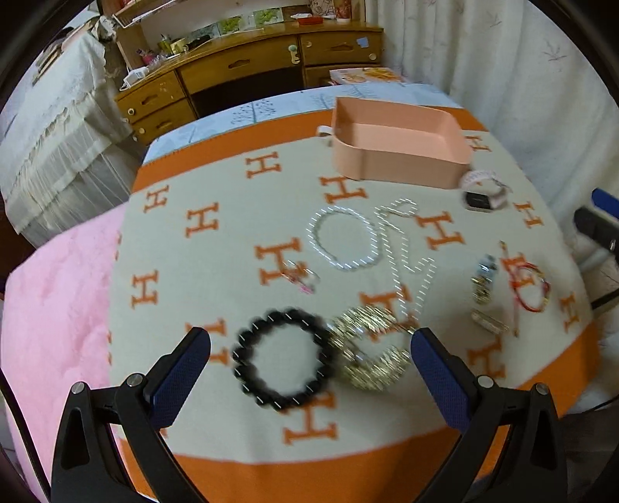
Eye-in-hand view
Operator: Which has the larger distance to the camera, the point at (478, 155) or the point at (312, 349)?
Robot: The point at (478, 155).
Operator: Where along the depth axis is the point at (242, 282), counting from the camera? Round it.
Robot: ~23 centimeters.
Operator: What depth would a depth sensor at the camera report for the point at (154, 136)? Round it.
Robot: ~85 centimeters.
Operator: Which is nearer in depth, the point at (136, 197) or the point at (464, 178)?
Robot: The point at (464, 178).
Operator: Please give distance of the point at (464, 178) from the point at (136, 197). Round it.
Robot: ~48 centimeters.
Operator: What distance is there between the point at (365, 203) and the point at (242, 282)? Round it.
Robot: ~16 centimeters.
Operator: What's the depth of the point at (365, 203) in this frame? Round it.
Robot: ~25 centimeters.
